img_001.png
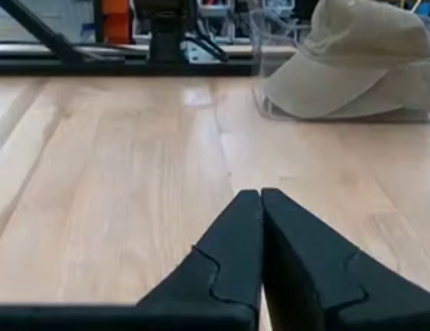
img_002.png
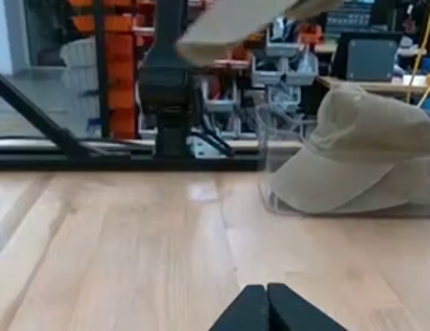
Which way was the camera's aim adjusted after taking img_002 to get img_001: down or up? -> Down
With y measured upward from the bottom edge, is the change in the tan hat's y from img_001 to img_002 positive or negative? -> Negative
